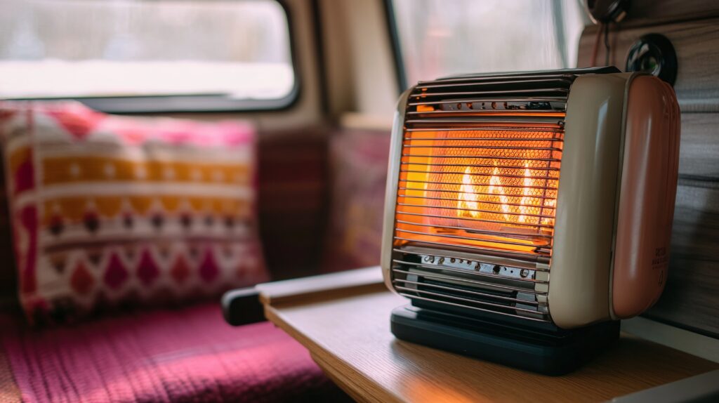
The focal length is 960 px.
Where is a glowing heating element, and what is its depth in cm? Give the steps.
Pixel: (481, 187)
Endpoints: (397, 197), (559, 177)
Size in pixels = sqrt((559 - 397)^2 + (197 - 177)^2) = 163 px
Real size ≈ 19.5 cm
Distance = focal length * real size / size in pixels = 960 * 19.5 / 163 = 114.8 cm
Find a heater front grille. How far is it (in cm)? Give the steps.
Pixel: (480, 191)
Endpoints: (465, 307), (496, 76)
Size in pixels = sqrt((496 - 465)^2 + (307 - 76)^2) = 233 px
Real size ≈ 28.0 cm
Distance = focal length * real size / size in pixels = 960 * 28.0 / 233 = 115.4 cm
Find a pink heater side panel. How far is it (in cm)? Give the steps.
Pixel: (647, 196)
Endpoints: (633, 315), (657, 78)
Size in pixels = sqrt((657 - 633)^2 + (315 - 78)^2) = 238 px
Real size ≈ 26.5 cm
Distance = focal length * real size / size in pixels = 960 * 26.5 / 238 = 106.9 cm
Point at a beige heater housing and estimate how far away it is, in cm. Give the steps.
Pixel: (533, 194)
Endpoints: (386, 211), (675, 177)
Size in pixels = sqrt((675 - 386)^2 + (211 - 177)^2) = 291 px
Real size ≈ 33.7 cm
Distance = focal length * real size / size in pixels = 960 * 33.7 / 291 = 111.2 cm
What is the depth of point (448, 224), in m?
1.188
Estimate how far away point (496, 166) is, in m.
1.144
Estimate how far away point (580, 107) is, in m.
1.064
